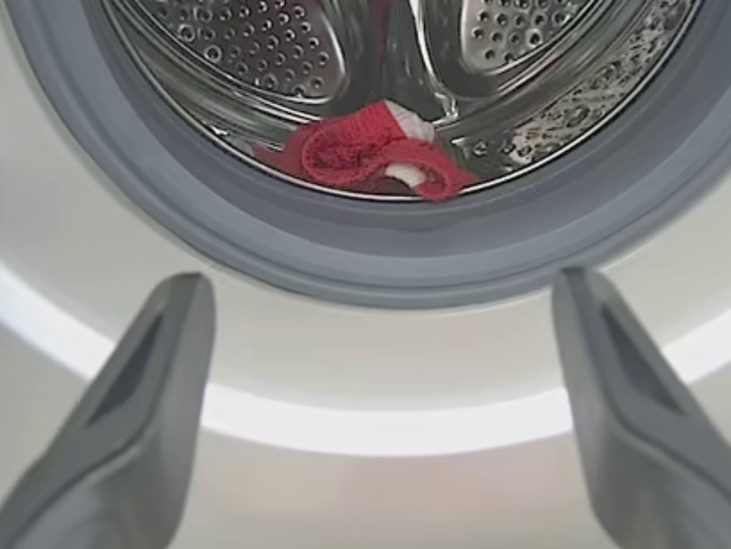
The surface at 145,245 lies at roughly 36.8 centimeters from the camera.
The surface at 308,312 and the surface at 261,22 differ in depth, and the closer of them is the surface at 308,312.
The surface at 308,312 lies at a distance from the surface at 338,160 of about 8.9 centimeters.
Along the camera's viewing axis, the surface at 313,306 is 39.3 centimeters out.
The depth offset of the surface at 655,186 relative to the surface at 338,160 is -8.0 centimeters.
